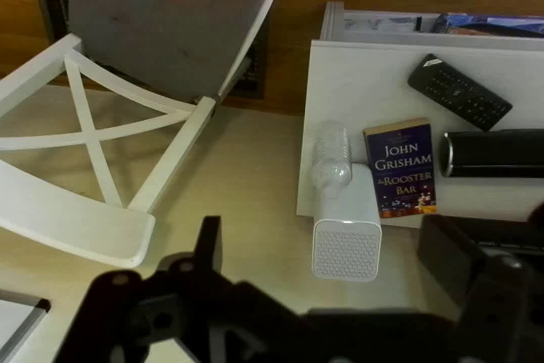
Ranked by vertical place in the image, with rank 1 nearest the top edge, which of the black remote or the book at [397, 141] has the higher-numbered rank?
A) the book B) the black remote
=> A)
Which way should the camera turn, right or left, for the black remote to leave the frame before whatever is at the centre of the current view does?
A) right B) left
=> B)
